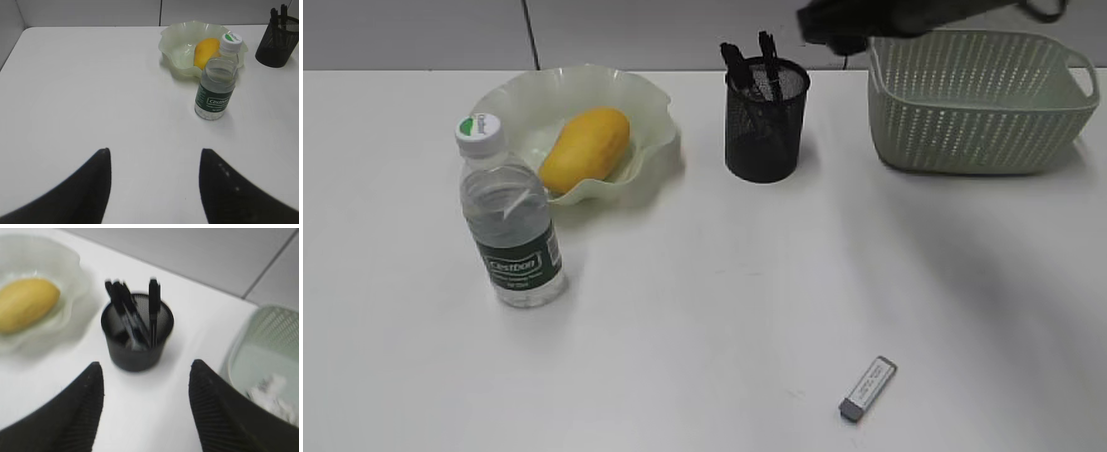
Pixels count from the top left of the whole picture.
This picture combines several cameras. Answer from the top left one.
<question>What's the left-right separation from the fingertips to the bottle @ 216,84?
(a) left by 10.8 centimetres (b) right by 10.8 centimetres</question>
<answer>(b)</answer>
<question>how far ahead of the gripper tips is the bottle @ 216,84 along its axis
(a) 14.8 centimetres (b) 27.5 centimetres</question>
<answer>(b)</answer>
